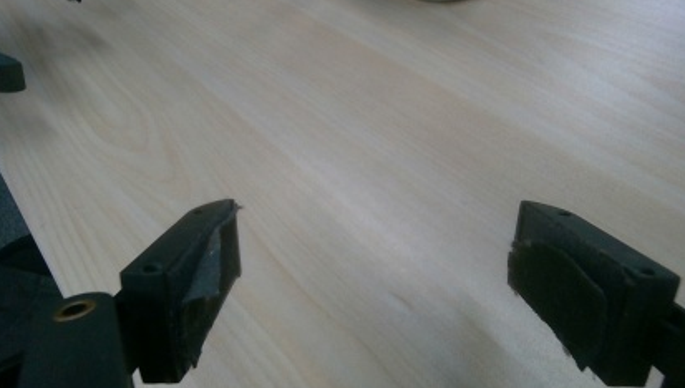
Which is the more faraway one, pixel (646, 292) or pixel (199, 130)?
pixel (199, 130)
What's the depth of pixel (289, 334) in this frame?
5.2 in
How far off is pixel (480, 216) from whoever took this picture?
5.7 in
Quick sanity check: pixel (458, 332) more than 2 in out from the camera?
yes
